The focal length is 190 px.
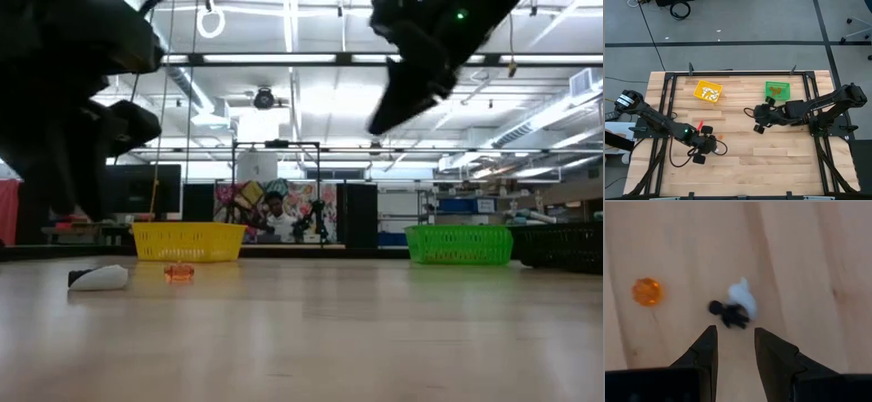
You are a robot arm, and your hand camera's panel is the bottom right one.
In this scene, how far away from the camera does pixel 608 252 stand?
15.6cm

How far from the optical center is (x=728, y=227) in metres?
0.161

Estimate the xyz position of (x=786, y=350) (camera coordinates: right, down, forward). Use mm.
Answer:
(19, 20, 78)

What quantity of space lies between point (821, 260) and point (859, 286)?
3.9cm

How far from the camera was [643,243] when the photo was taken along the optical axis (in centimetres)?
15.8

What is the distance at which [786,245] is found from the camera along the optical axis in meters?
0.162

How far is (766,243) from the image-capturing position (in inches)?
6.36

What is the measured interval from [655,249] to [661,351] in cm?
8.8

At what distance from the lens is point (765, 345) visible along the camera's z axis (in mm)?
87

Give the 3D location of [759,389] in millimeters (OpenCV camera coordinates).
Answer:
(17, 73, 155)

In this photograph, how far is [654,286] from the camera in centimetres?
15.1

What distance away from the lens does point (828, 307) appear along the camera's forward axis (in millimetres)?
161

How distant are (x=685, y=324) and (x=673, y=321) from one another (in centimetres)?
1.1

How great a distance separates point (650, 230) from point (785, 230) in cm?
11.7

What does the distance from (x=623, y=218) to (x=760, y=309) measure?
0.143 meters

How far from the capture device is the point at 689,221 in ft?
0.525

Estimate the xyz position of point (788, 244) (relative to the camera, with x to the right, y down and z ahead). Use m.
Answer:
(0.042, -0.049, 0.162)

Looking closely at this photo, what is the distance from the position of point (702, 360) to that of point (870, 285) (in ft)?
0.534
